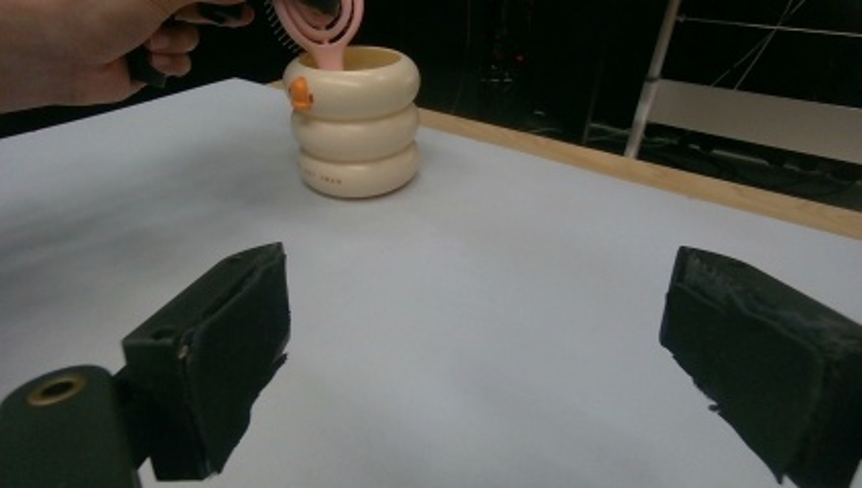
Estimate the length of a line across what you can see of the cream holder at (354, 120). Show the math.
Real size ≈ 9.6 cm
Edges: (292, 133), (417, 112)
Size in the image = √((417 - 292)² + (133 - 112)²) = 127 px
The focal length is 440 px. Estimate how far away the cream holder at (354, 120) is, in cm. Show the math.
Depth = focal length × real size / size in the image = 440 × 9.6 / 127 = 33.3 cm
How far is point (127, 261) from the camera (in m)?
0.289
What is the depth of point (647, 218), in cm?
33.8
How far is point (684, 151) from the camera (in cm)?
189.6
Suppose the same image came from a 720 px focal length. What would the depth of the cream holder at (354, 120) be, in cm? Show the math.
Depth = focal length × real size / size in the image = 720 × 9.6 / 127 = 54.4 cm
